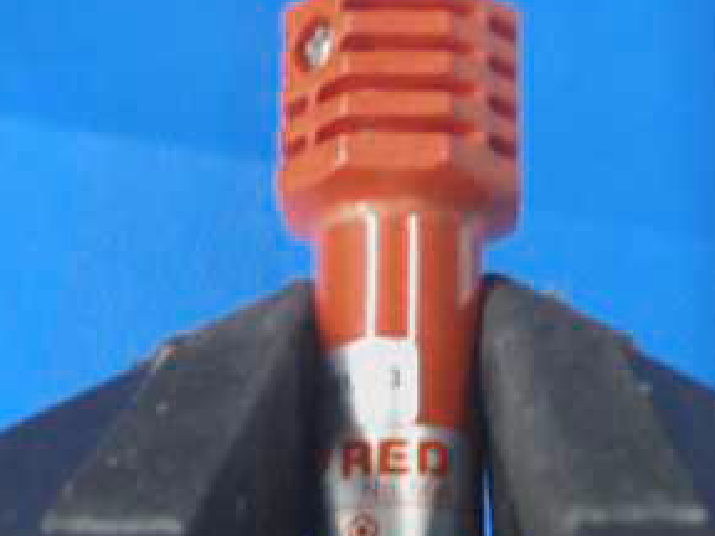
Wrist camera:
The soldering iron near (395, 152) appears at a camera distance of 15 cm.
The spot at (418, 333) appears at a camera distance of 15 cm.
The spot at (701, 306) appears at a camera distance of 21 cm.
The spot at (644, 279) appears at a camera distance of 22 cm.
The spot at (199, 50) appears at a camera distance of 23 cm.
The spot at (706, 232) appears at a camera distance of 22 cm.
